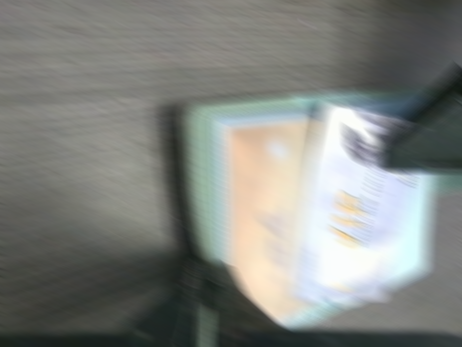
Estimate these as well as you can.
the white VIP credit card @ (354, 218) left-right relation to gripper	Right.
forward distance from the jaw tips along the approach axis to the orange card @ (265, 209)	0.8 in.
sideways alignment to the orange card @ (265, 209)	Right 0.9 in.
